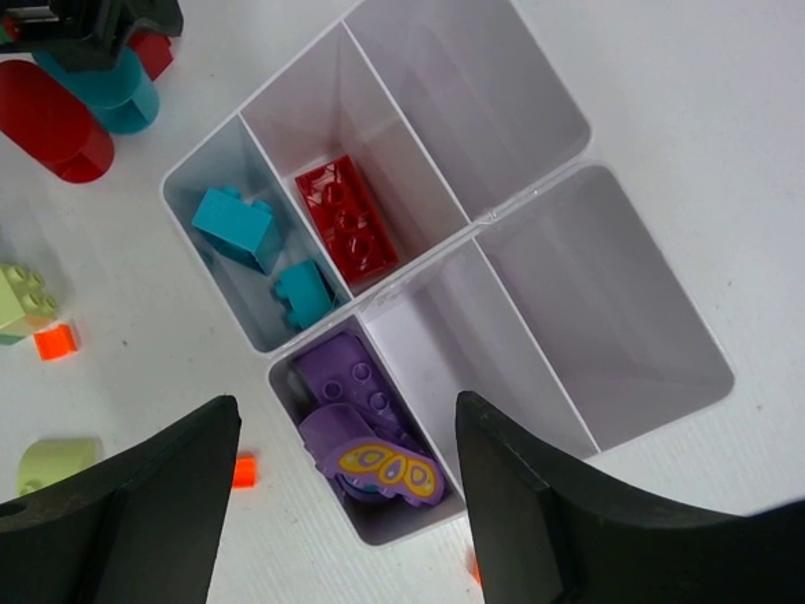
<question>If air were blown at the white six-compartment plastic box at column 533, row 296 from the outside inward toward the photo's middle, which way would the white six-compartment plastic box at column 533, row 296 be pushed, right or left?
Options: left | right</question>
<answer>left</answer>
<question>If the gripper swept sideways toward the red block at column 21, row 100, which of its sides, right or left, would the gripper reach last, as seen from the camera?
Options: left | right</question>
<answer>left</answer>
